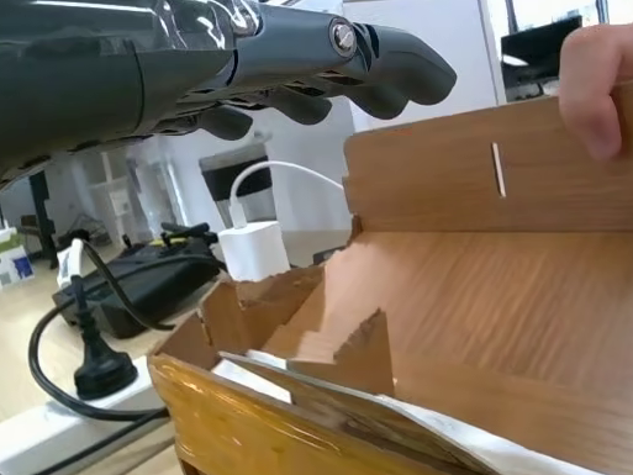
Prompt: Checking: how far is the point at (618, 46) from my camera right now?
a. 8.2 inches b. 13.2 inches c. 5.1 inches d. 3.2 inches
Response: a. 8.2 inches

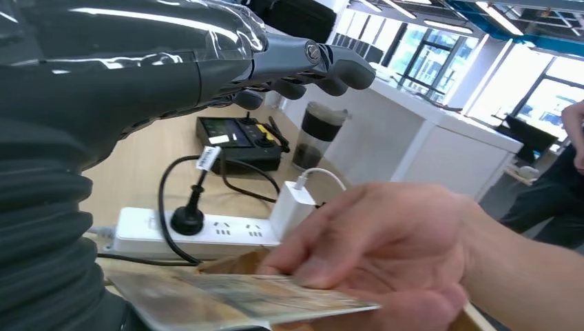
Prompt: Checking: how far is the point at (288, 30) from my camera right now?
a. 77.7 inches b. 35.3 inches
Response: b. 35.3 inches

